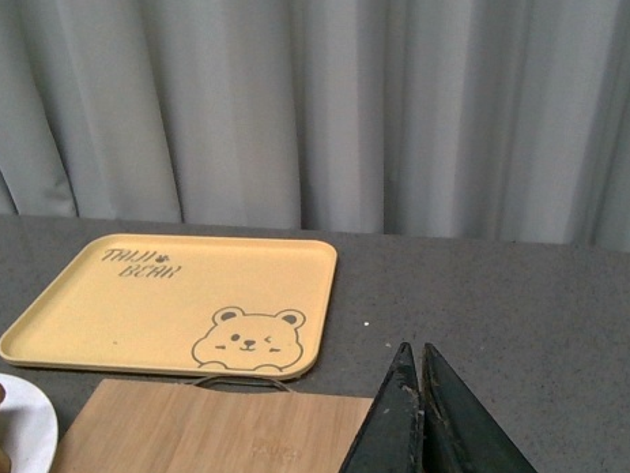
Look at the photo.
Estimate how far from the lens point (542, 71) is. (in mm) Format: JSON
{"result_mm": 592}

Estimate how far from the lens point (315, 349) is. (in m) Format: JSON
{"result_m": 0.498}

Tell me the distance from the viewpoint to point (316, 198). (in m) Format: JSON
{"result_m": 0.714}

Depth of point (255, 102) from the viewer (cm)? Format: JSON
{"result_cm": 62.9}

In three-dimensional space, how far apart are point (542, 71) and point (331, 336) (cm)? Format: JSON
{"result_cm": 37.7}

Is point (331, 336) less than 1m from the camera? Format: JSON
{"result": true}

